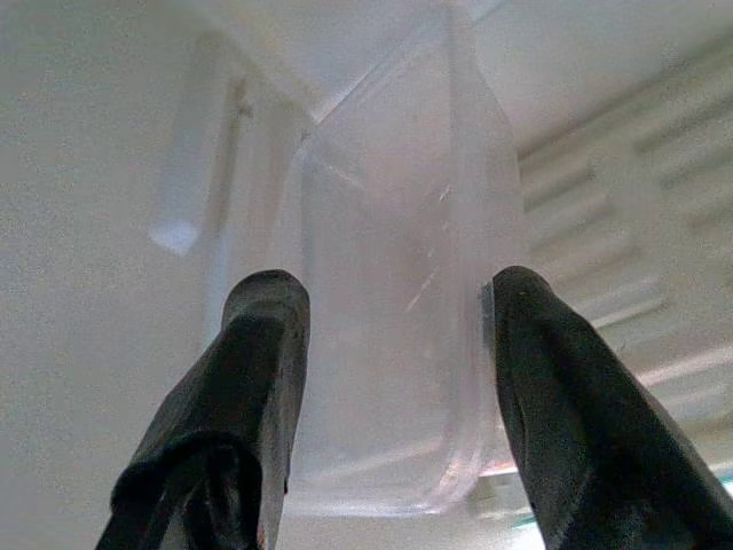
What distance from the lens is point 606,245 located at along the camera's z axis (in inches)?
11.55

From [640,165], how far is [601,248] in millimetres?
60

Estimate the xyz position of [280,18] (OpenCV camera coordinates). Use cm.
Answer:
(-4.6, -13.4, 24.7)

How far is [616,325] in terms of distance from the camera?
27.2 cm

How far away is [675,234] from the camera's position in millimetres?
272

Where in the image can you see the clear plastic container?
(384, 311)

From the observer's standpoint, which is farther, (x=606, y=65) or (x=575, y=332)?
(x=606, y=65)

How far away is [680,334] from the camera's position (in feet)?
0.825

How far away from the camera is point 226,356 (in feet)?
0.218

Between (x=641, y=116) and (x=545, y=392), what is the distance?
310mm

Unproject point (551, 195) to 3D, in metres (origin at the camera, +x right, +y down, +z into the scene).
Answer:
(0.130, -0.053, 0.327)

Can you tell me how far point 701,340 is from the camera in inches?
9.65

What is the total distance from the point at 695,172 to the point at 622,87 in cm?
7.0

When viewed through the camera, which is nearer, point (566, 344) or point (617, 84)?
point (566, 344)

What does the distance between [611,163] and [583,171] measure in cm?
1.7

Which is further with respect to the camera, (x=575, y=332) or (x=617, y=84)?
(x=617, y=84)

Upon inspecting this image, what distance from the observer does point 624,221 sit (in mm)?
292

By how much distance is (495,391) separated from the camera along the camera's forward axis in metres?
0.095
